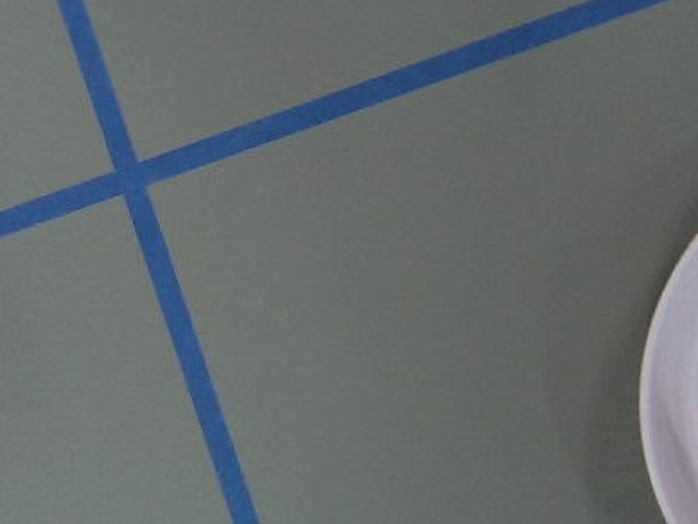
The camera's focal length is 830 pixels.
I want to know how far the spot at 81,230 is from the spot at 523,24. (in cm)
=> Roughly 19.1 cm.
What's the distance from my viewpoint to the spot at 610,83? (in cm)
=> Close to 32.3 cm.
depth from camera for the spot at 593,20
(in cm)
=> 32.2 cm, roughly.
Please report the distance between the lens and the spot at 523,24. (in cm)
=> Approximately 32.2 cm.
For this image, is the spot at 22,316 less than 44 cm away from the camera?
=> yes
Depth estimate for the spot at 33,218, please. (in cm)
=> About 32.8 cm.
